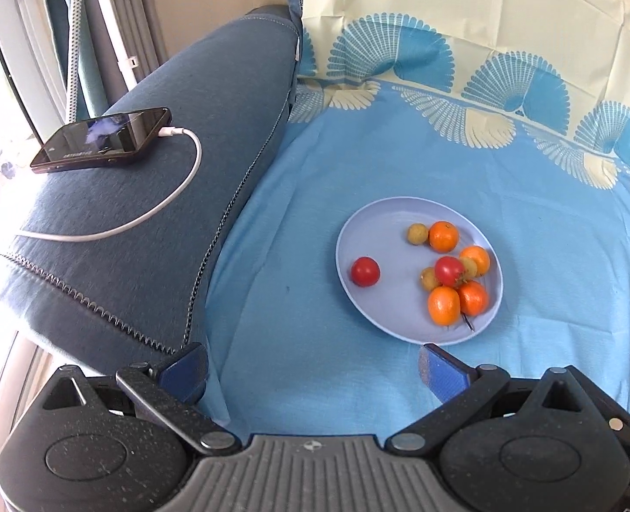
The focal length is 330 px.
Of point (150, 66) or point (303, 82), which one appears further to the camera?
point (150, 66)

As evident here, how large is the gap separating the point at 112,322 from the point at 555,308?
458 millimetres

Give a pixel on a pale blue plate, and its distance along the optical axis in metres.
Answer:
[367, 234], 0.367 metres

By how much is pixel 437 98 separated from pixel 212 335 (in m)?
0.56

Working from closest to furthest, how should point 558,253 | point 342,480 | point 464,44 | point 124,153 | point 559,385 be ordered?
point 342,480 < point 559,385 < point 124,153 < point 558,253 < point 464,44

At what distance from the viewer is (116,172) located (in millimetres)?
229

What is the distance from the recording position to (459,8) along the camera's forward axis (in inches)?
16.93

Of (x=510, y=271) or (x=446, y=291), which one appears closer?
(x=446, y=291)

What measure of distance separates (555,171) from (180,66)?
64.4cm

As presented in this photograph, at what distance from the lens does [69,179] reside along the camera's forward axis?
218mm

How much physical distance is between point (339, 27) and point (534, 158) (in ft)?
1.42

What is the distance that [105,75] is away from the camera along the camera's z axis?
56.2 cm

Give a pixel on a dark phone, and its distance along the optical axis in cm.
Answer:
(102, 140), 23.7 cm

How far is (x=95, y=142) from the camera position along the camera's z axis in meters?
0.24

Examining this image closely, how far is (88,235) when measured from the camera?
7.71 inches

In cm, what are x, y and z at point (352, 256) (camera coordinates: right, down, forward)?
(4.0, 0.0, 34.7)

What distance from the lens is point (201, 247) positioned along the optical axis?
1.010 ft

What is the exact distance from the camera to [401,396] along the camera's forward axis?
0.27 metres

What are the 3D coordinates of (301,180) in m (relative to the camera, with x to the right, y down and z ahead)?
(-0.018, -0.104, 0.436)

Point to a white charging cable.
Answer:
(149, 214)
